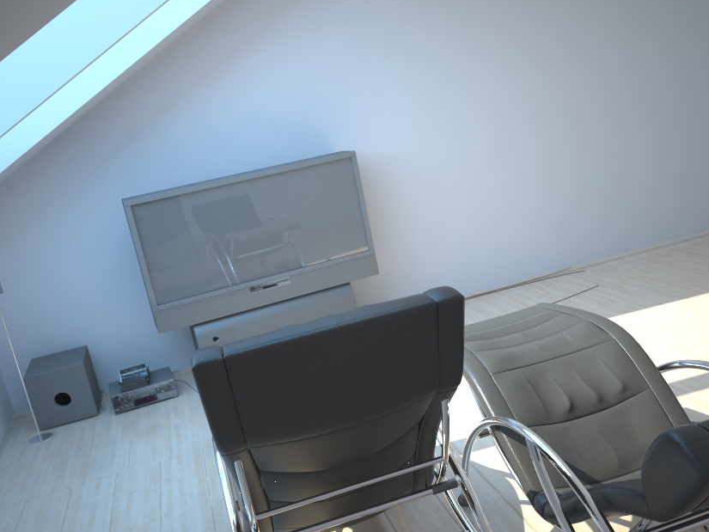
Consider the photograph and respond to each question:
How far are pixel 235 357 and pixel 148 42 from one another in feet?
11.8

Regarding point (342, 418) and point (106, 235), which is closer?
point (342, 418)

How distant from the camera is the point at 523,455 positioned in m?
2.70

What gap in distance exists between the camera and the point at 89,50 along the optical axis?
3579 millimetres

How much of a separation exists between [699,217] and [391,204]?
2.97 metres

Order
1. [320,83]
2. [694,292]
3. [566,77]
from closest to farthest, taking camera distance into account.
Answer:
[694,292] → [320,83] → [566,77]

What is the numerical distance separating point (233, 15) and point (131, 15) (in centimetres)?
221

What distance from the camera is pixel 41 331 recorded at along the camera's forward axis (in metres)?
5.71

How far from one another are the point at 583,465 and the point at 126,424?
3.41 m

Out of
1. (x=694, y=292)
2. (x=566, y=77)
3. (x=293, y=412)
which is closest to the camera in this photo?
(x=293, y=412)

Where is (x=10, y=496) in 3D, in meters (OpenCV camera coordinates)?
(-1.98, 1.32, 4.38)

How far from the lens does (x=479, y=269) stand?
650 cm

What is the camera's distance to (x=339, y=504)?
2536 millimetres

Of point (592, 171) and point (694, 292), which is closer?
point (694, 292)

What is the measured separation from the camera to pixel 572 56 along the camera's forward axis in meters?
6.40

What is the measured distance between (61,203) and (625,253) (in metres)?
4.74

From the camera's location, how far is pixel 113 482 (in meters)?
4.29

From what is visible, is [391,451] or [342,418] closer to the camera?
[342,418]

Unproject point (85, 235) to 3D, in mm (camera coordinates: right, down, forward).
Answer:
(-1983, -227, 5675)

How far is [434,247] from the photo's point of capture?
20.9ft

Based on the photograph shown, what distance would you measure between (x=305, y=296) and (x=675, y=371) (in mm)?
2646

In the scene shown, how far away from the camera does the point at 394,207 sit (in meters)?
6.22

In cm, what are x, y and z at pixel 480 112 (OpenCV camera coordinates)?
(104, -126, 628)
